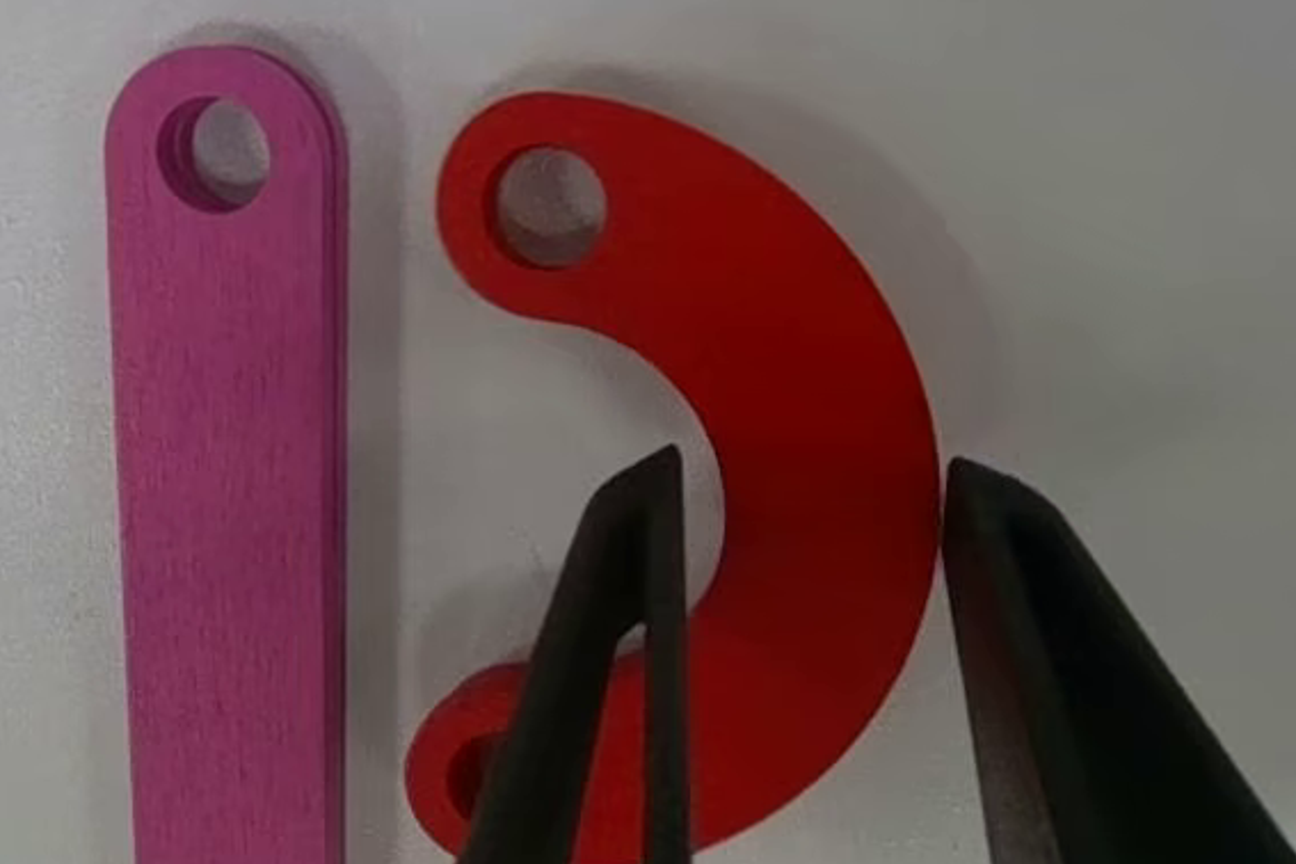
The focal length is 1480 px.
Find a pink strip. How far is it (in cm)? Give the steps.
Location: (229, 673)
Edges: (126, 701), (346, 701)
Apparent size = 346 - 126 = 220 px
Real size ≈ 2.0 cm
Distance from the camera = focal length · real size / apparent size = 1480 · 2.0 / 220 = 13.5 cm
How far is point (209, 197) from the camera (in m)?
0.12
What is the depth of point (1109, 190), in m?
0.13
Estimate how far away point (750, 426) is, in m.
0.12
